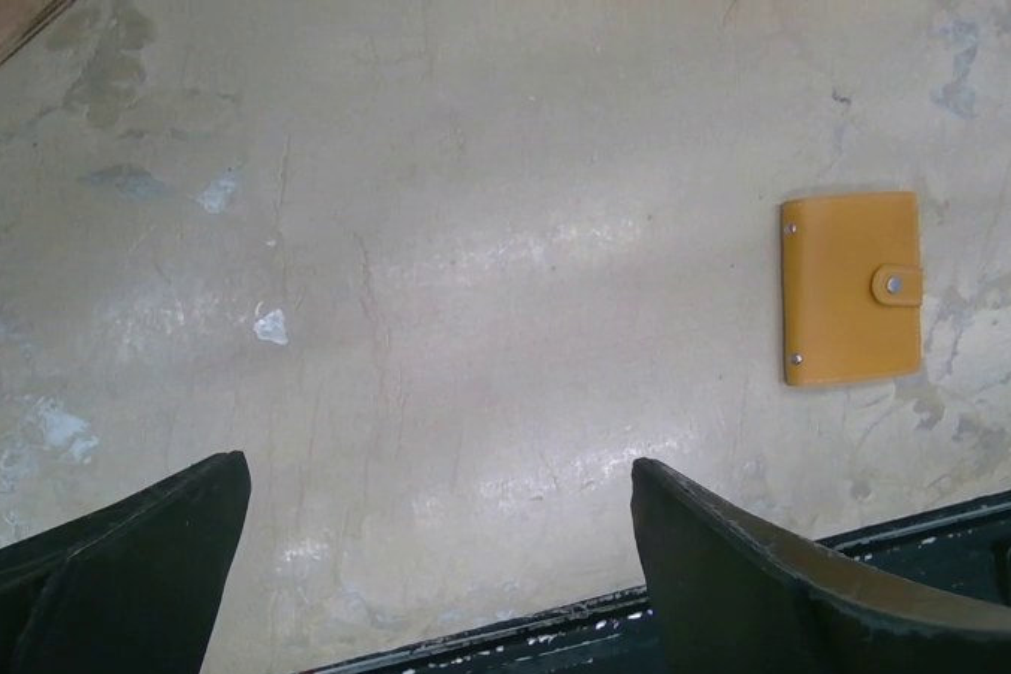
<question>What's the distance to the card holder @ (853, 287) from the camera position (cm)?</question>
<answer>36 cm.</answer>
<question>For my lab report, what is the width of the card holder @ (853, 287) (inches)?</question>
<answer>3 in.</answer>
